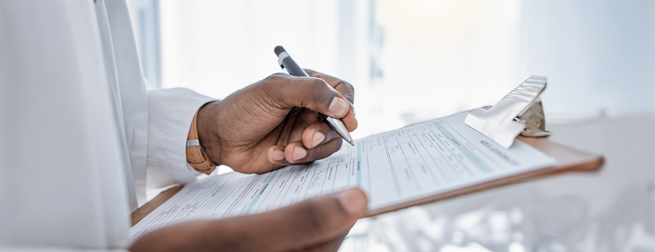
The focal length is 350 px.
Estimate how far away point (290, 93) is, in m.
0.330
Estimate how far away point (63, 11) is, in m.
0.190
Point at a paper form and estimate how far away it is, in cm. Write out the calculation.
Position in the image: (359, 168)
Endpoints: (130, 230), (549, 158)
Size in pixels = sqrt((549 - 130)**2 + (230 - 158)**2) = 425 px
Real size ~ 30.0 cm
Depth = focal length * real size / size in pixels = 350 * 30.0 / 425 = 24.7 cm
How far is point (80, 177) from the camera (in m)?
0.179
